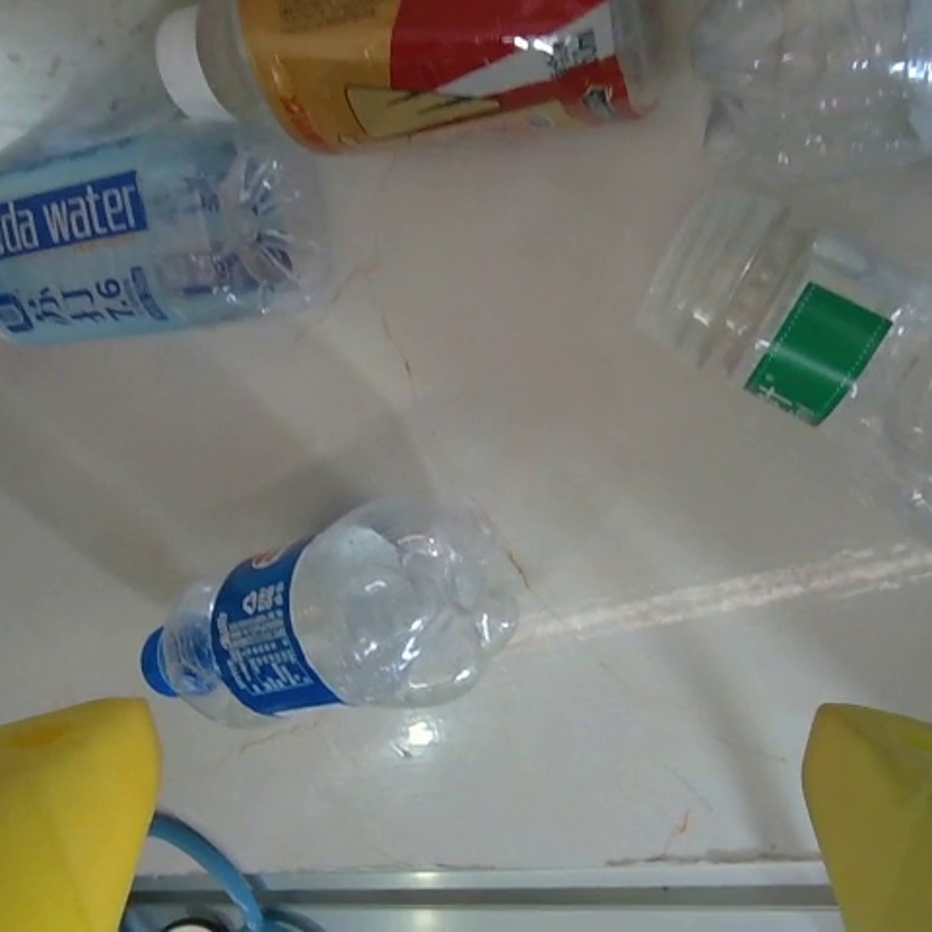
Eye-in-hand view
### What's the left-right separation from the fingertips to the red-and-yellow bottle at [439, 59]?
0.010 m left

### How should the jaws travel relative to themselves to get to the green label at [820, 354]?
0.070 m right / 0.022 m up / 0.084 m forward

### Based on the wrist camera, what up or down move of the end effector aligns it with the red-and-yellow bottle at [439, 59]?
0.077 m up

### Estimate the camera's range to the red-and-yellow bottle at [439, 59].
about 0.165 m

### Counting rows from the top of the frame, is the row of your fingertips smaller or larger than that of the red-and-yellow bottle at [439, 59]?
larger

